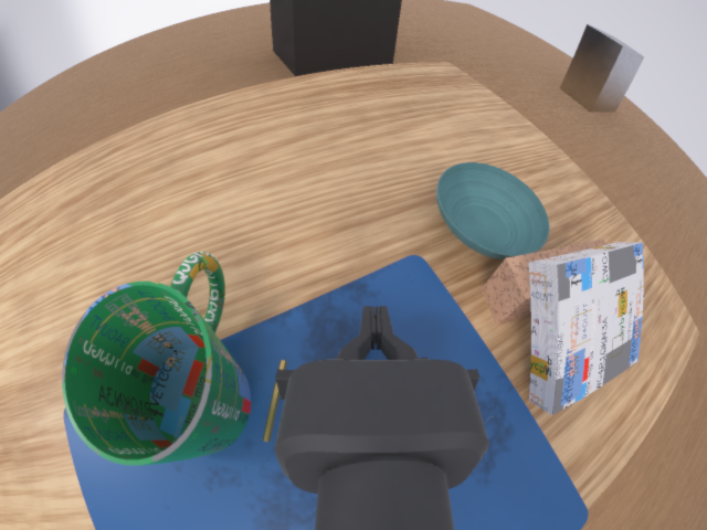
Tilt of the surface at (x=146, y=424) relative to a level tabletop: 86°
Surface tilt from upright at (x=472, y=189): 53°
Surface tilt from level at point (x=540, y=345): 90°
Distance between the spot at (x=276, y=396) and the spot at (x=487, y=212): 0.23 m
